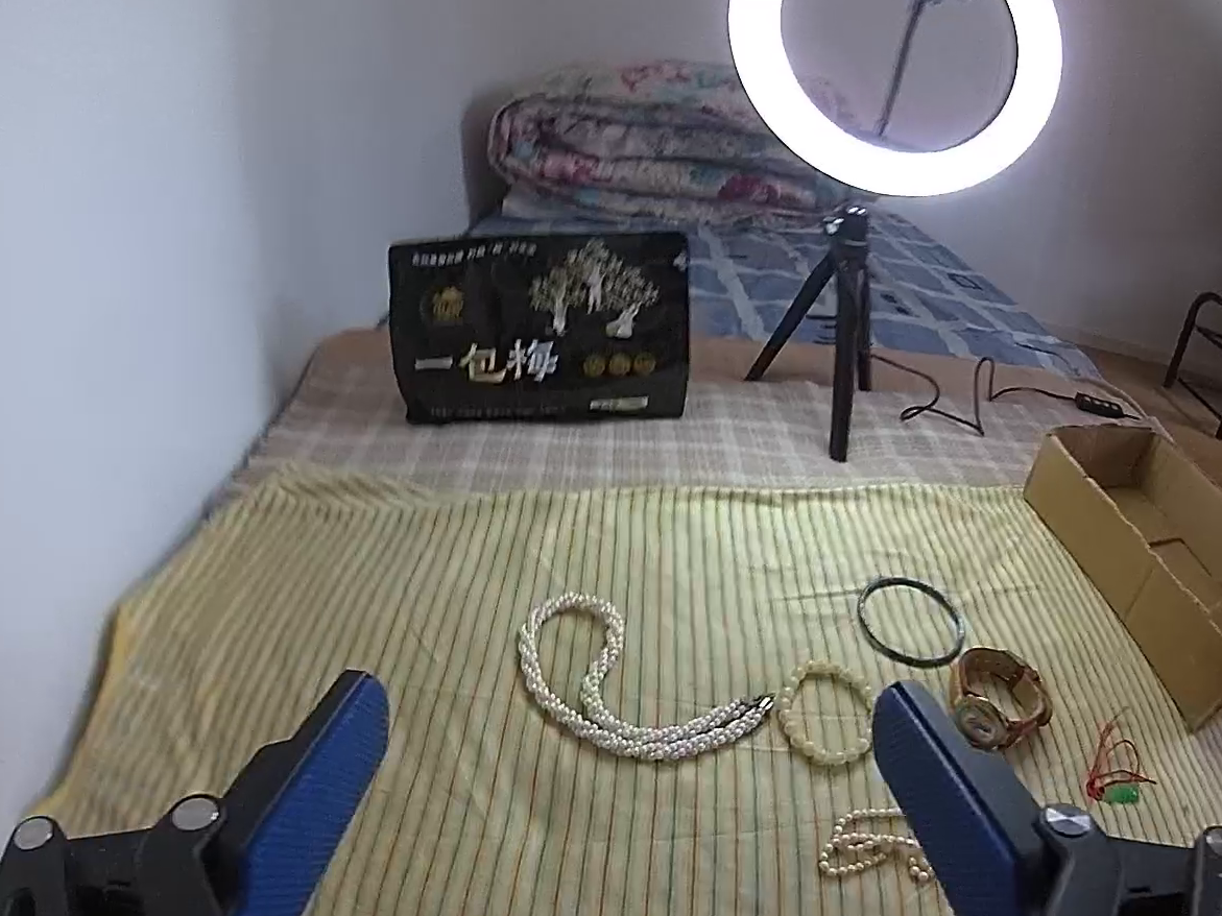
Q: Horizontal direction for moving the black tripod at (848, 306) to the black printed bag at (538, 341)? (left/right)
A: left
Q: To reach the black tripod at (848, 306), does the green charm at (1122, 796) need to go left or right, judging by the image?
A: left
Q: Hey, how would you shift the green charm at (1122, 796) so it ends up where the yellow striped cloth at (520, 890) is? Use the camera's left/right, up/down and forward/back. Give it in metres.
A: left: 0.315 meters; down: 0.000 meters; back: 0.016 meters
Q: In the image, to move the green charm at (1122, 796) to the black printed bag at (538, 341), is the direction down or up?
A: up
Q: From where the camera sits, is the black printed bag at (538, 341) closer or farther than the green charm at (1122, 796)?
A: farther
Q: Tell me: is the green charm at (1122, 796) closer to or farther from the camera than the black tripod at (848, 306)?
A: closer
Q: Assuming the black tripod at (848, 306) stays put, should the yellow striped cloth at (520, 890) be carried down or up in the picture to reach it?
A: up
